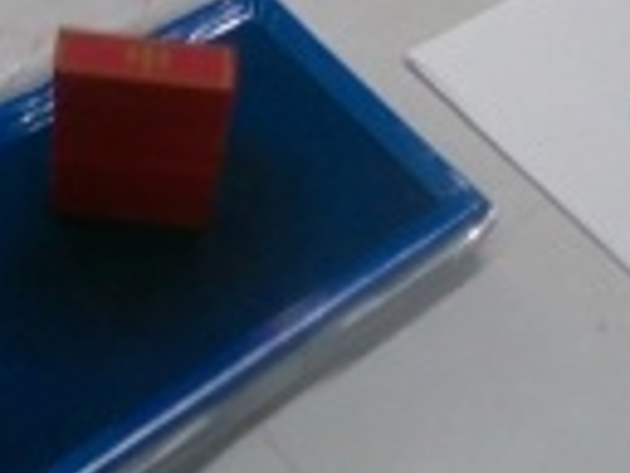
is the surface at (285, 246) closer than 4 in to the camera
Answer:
No
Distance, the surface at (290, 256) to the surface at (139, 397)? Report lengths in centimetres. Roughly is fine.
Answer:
Estimated: 5 cm.
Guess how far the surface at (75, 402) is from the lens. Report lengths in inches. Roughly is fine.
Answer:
Roughly 8 in.
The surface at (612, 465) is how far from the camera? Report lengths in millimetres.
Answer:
I'd estimate 228 mm.
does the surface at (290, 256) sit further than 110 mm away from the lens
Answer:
Yes
